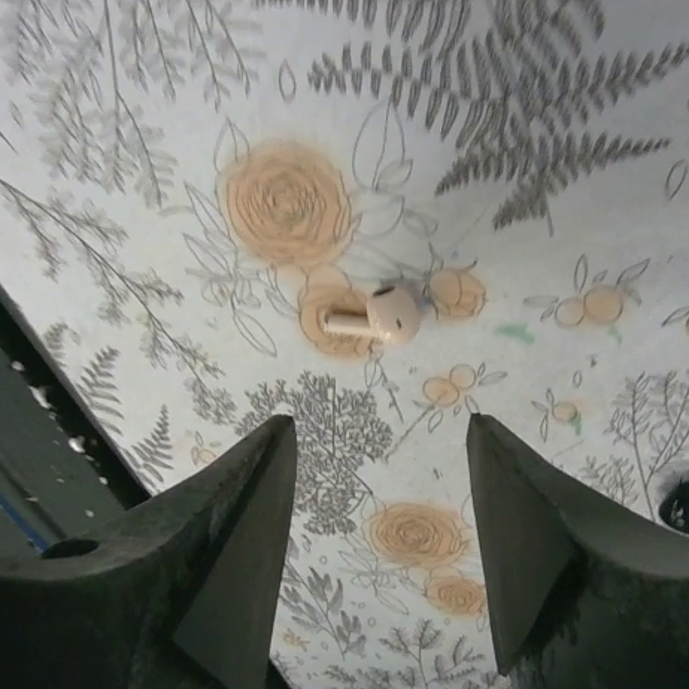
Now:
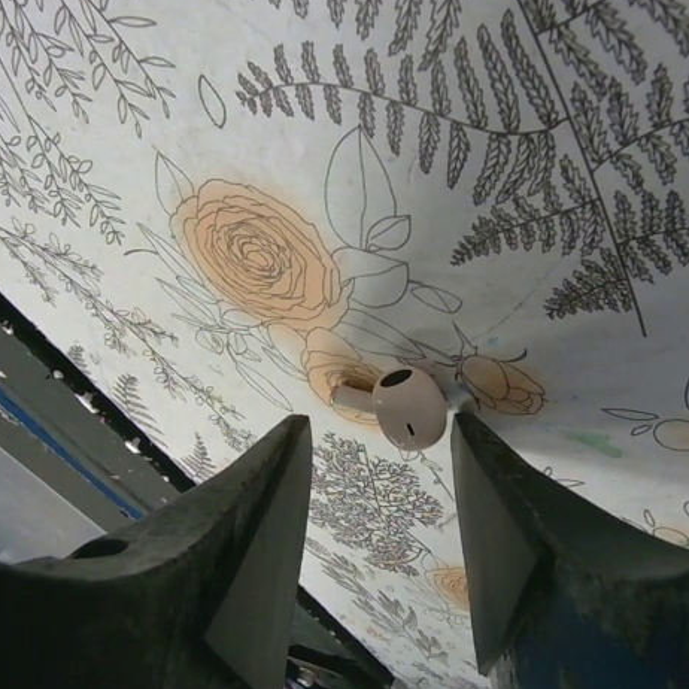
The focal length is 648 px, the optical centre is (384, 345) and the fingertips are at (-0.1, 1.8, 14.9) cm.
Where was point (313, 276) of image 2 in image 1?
[329, 216]
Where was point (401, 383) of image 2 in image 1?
[386, 296]
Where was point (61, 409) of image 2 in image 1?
[0, 413]
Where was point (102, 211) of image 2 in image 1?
[153, 174]
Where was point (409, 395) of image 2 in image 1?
[389, 315]
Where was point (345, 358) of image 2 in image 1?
[337, 288]
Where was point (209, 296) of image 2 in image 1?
[230, 245]
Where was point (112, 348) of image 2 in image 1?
[104, 319]
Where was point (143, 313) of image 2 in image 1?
[156, 274]
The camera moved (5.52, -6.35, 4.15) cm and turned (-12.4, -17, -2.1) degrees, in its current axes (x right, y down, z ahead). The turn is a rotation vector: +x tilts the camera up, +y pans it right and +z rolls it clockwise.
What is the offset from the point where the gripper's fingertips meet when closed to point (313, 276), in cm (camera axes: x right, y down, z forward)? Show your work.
Match in image 1: (329, 216)
Lens distortion: small
Corrected for the turn = (329, 216) rotated by (12.4, 17, 2.1) degrees = (535, 57)
Parallax in x = 535 - 313 = 222 px
Pixels from centre = 535 - 384 = 151 px
Depth = (focal length * move right - pixels from centre * move ahead) / parallax = (648 * 5.52 - 151 * 4.15) / 222 = (3576.96 - 626.65) / 222 = 2950.31 / 222 = 13.3 cm
Right of the camera = (x - centre x) * depth / focal length = (313 - 384) * 13.3 / 648 = -1.5 cm
Down from the camera = (y - centre y) * depth / focal length = (276 - 345) * 13.3 / 648 = -1.4 cm
Offset = (right, down, depth) - fingertips = (-1.5, -1.4, 13.3) - (-0.1, 1.8, 14.9) = (-1.4, -3.2, -1.6) cm
Is that point where the fingertips would close? no
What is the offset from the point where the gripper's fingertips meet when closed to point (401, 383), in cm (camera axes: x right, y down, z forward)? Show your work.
Match in image 1: (386, 296)
Lens distortion: small
Corrected for the turn = (386, 296) rotated by (12.4, 17, 2.1) degrees = (594, 147)
Parallax in y = 147 - 383 = -236 px
Pixels from centre = 147 - 345 = -198 px
Depth = (focal length * move down - pixels from centre * move ahead) / parallax = (648 * (-6.35) - (-198) * 4.15) / (-236) = (-4114.8 - (-821.7)) / (-236) = -3293.1 / (-236) = 14.0 cm
Right of the camera = (x - centre x) * depth / focal length = (401 - 384) * 14.0 / 648 = 0.4 cm
Down from the camera = (y - centre y) * depth / focal length = (383 - 345) * 14.0 / 648 = 0.8 cm
Offset = (right, down, depth) - fingertips = (0.4, 0.8, 14.0) - (-0.1, 1.8, 14.9) = (0.5, -1.0, -0.9) cm
Is that point where the fingertips would close? maybe
